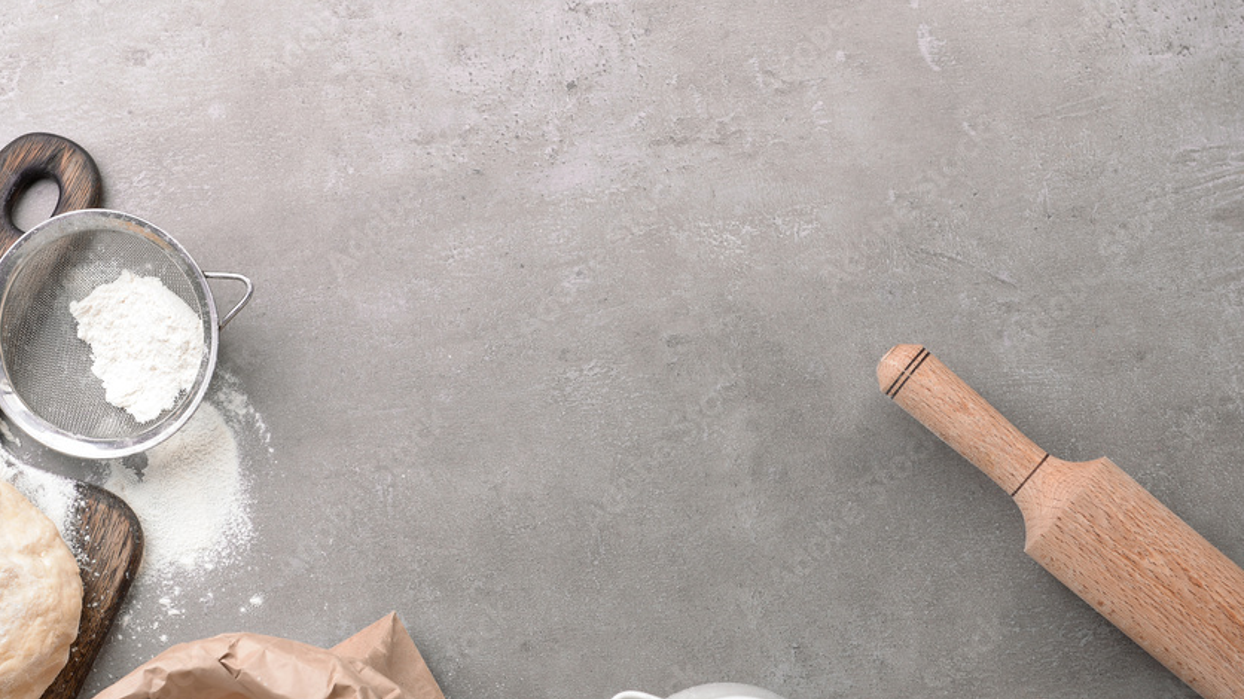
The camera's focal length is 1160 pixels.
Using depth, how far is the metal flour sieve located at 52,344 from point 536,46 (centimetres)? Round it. Close to 24 cm.
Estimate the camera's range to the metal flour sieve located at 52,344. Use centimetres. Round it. 49 cm, roughly.
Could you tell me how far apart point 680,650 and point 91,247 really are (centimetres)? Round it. I'd say 30 cm.
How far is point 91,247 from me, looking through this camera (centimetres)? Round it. Somewhere near 49 cm.
